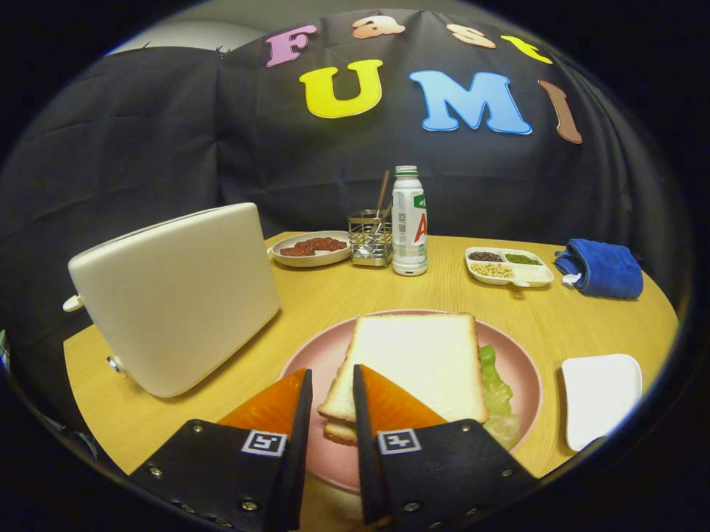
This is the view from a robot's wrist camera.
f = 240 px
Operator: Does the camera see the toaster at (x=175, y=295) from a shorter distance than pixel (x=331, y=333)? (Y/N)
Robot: Y
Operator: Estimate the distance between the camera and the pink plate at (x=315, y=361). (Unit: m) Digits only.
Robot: 0.204
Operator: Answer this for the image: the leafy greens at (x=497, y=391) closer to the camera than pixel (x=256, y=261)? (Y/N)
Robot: Y
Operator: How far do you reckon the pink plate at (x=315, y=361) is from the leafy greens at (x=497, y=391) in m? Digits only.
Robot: 0.158
